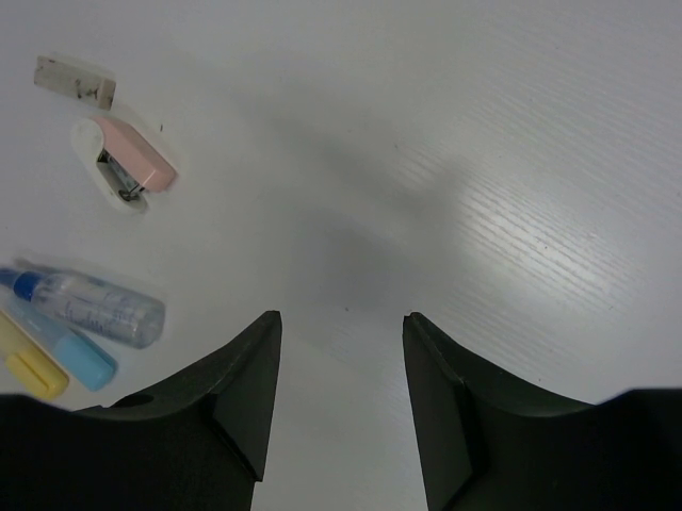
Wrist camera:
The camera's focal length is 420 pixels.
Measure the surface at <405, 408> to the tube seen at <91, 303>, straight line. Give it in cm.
22.9 cm
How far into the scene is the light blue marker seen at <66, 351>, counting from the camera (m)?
0.311 m
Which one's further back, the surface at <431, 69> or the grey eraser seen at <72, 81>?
the grey eraser seen at <72, 81>
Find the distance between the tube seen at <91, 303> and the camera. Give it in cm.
29.1 cm
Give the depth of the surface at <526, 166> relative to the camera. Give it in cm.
24.1 cm
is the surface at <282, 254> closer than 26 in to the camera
yep
